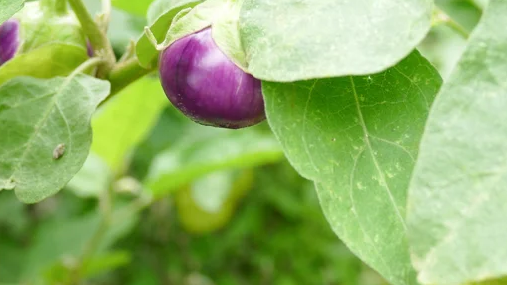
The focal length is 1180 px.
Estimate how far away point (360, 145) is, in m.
0.499
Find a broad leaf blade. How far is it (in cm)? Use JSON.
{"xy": [361, 154], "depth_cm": 49.6}
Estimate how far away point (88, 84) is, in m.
0.581
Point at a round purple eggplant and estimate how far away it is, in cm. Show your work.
Pixel: (210, 84)
Edges: (166, 48), (258, 122)
Size in pixels = sqrt((258 - 166)^2 + (122 - 48)^2) = 118 px
Physical size: about 5.0 cm
Distance = focal length * physical size / size in pixels = 1180 * 5.0 / 118 = 50.0 cm
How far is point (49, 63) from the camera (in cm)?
60.6
